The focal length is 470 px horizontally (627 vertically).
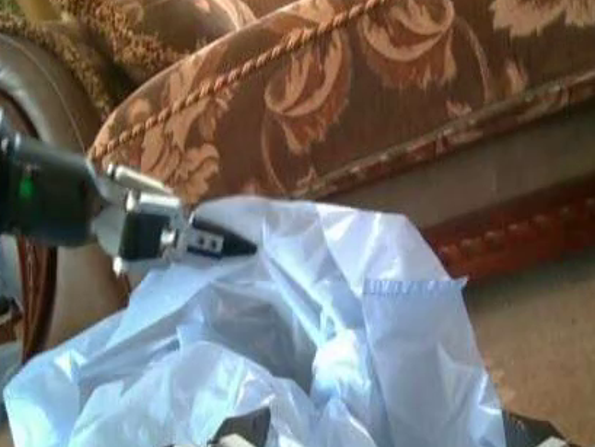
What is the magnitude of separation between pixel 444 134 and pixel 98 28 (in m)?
0.629

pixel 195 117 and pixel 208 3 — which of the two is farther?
pixel 208 3

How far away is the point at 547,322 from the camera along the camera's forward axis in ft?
2.362

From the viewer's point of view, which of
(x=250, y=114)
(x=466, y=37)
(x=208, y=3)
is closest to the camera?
(x=466, y=37)

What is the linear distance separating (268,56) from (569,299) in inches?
22.76

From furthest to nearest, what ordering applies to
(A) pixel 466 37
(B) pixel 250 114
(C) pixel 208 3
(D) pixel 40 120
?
(C) pixel 208 3 > (D) pixel 40 120 > (B) pixel 250 114 > (A) pixel 466 37

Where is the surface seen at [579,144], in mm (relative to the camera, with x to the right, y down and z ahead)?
(442, -94, 698)

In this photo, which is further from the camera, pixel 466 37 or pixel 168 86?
pixel 168 86

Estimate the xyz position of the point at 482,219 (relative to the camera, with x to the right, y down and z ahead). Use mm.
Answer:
(303, -6, 746)

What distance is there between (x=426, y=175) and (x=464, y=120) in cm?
12.1

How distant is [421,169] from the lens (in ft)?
2.463

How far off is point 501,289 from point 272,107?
0.500m

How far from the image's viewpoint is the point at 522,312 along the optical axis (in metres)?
0.773

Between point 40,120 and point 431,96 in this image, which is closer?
point 431,96

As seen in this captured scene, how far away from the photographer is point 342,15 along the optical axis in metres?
0.689

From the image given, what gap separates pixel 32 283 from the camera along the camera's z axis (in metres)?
0.924

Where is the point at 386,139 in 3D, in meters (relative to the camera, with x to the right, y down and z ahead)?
(0.128, -0.090, 0.675)

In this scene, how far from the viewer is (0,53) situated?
87.2 cm

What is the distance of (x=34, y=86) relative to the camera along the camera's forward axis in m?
0.871

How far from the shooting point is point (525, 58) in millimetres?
616

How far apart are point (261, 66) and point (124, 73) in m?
0.345

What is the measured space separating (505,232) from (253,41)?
45.4cm

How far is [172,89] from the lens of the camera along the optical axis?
77.0 centimetres
